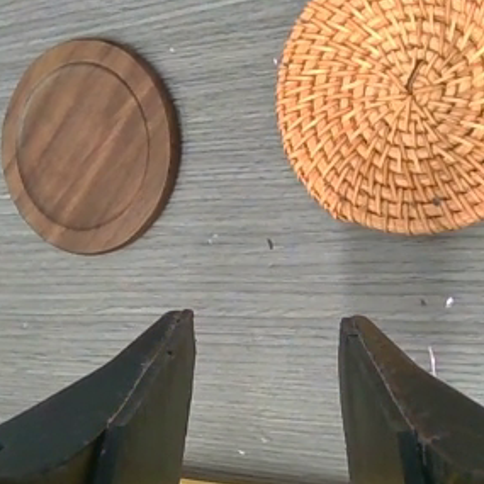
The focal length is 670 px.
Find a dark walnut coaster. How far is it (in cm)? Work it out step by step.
Position in the image: (89, 138)
Opposite edges: (90, 41), (90, 253)
Apparent span = 253 - 41 = 212 px
True span ~ 8.8 cm
Distance = focal length * true span / apparent span = 670 * 8.8 / 212 = 27.8 cm
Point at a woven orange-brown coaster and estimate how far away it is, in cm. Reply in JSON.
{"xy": [425, 82], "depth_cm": 22.1}
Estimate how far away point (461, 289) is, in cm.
22.7
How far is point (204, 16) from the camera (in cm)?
25.8
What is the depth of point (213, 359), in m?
0.268
